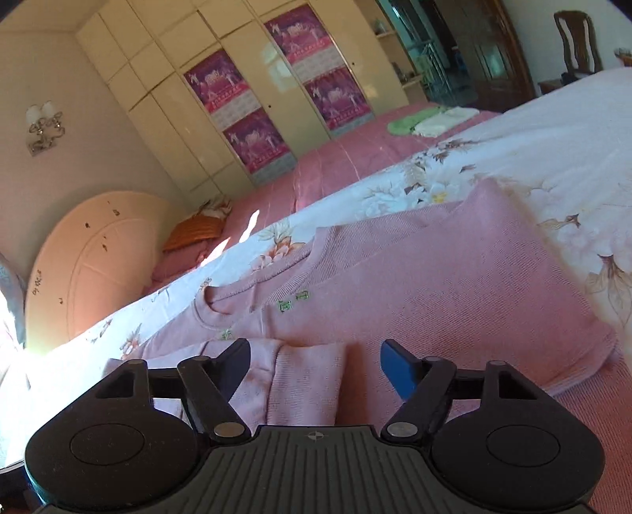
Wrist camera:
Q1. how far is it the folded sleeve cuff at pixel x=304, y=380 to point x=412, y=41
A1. 494.2 cm

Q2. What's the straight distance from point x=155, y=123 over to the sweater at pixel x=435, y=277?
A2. 256.4 cm

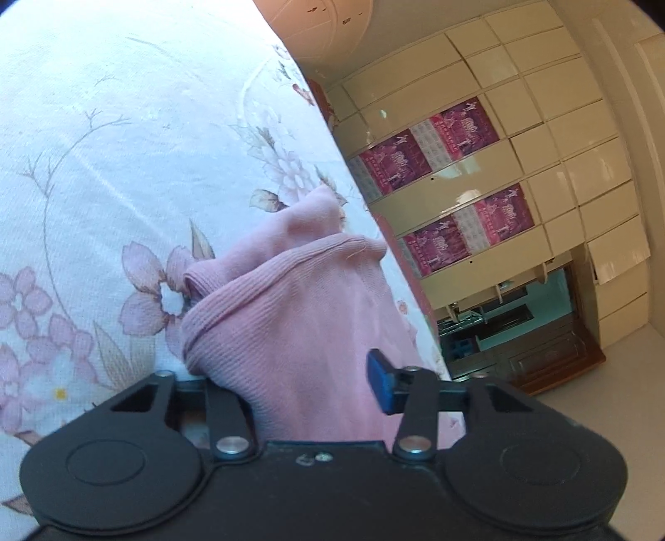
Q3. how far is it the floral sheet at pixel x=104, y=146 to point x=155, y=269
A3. 6.3 cm

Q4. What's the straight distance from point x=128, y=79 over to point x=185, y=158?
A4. 6.5 cm

